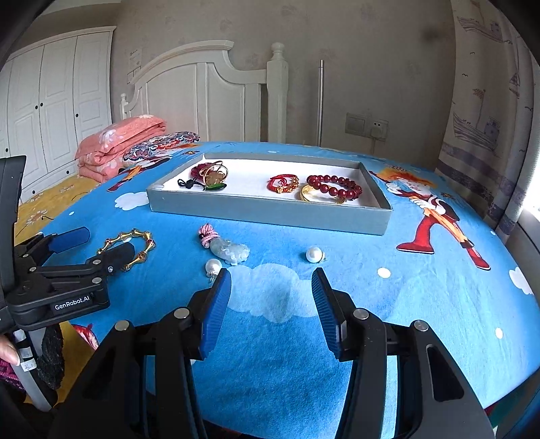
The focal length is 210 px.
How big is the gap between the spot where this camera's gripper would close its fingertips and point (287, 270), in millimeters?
41

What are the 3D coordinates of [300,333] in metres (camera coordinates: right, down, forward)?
(0.019, 0.071, 0.120)

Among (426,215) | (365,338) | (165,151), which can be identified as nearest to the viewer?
(365,338)

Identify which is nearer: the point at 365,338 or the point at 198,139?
the point at 365,338

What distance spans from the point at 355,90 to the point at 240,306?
2.848 feet

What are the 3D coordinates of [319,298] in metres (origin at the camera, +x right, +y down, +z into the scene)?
(0.025, 0.039, 0.102)

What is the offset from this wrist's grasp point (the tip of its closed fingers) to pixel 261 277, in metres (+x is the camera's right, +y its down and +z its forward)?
(-0.009, 0.006, 0.033)

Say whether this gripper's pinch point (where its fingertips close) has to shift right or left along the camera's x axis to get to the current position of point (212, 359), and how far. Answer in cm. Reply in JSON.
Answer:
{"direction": "left", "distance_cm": 3.6}

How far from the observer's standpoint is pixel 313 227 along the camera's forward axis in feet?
0.707

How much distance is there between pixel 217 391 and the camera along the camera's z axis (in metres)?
0.084

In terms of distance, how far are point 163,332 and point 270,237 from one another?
0.151 metres

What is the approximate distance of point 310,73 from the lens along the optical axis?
2.308ft

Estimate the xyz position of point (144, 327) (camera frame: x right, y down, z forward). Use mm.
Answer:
(-54, 44, 69)

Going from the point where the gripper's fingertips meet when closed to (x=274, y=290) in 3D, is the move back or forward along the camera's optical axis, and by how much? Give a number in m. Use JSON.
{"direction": "forward", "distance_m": 0.022}

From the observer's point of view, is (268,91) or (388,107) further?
(268,91)

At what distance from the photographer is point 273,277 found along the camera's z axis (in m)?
0.163

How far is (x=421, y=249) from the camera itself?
18.4cm

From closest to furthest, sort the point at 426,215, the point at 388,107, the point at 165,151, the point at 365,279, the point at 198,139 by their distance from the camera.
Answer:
1. the point at 365,279
2. the point at 426,215
3. the point at 165,151
4. the point at 388,107
5. the point at 198,139

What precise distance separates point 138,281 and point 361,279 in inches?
7.47

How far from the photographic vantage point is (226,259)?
172 mm

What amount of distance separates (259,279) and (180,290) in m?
0.064

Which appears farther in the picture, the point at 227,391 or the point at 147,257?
the point at 147,257

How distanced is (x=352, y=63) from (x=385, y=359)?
3.034 ft

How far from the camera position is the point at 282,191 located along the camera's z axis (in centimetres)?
28.1

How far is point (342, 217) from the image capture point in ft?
0.660

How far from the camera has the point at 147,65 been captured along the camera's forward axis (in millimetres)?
921

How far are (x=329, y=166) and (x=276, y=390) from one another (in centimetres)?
32.9
